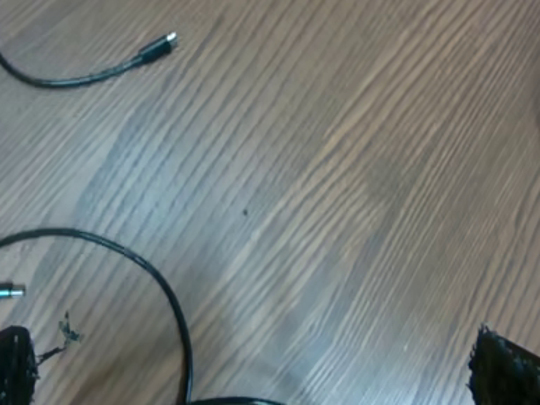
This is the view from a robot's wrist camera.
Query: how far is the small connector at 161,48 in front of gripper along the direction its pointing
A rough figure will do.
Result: 27 centimeters
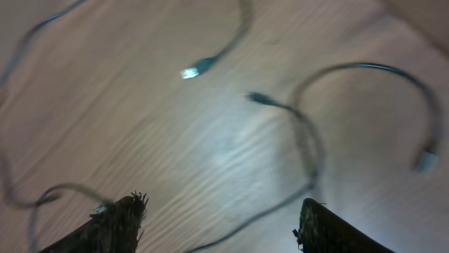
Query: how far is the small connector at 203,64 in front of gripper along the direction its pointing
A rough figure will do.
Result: 26 centimeters
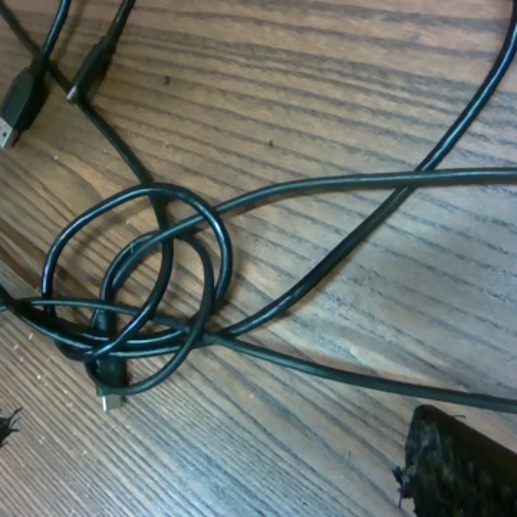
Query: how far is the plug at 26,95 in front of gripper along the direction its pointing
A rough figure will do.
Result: 17 centimeters
